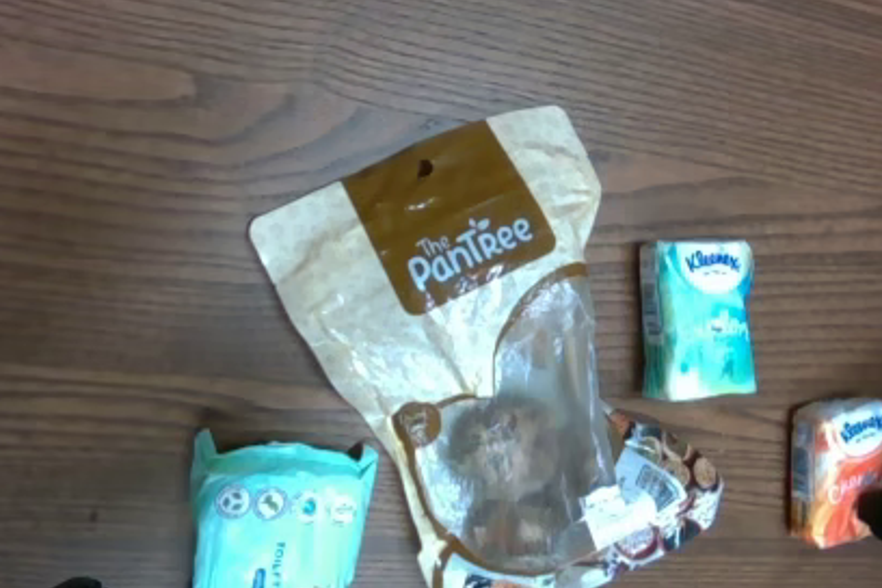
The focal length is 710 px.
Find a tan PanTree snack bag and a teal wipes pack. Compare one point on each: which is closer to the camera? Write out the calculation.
Tan PanTree snack bag: at (424, 262), depth: about 28.5 cm
Teal wipes pack: at (695, 273), depth: about 32.3 cm
Depths: 28.5 < 32.3
Closer to the camera: tan PanTree snack bag
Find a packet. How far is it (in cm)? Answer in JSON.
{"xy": [282, 493], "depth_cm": 29.4}
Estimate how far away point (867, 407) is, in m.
0.376
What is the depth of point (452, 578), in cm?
31.9
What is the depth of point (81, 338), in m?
0.282
